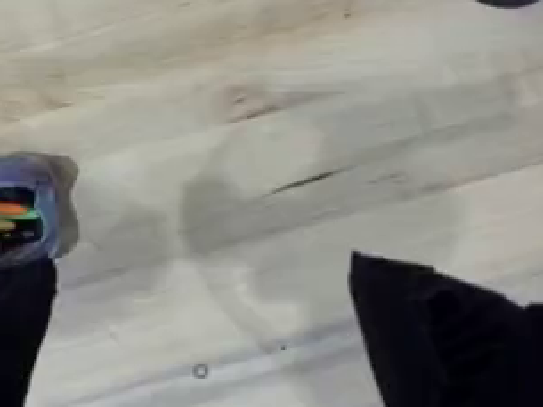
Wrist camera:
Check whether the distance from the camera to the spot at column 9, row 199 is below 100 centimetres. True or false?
true

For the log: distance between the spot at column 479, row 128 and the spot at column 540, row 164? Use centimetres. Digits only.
5.3

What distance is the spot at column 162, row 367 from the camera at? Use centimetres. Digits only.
49.5

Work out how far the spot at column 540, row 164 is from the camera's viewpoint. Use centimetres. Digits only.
51.8

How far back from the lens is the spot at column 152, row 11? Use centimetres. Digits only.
49.4

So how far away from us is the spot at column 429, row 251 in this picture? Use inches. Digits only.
20.1

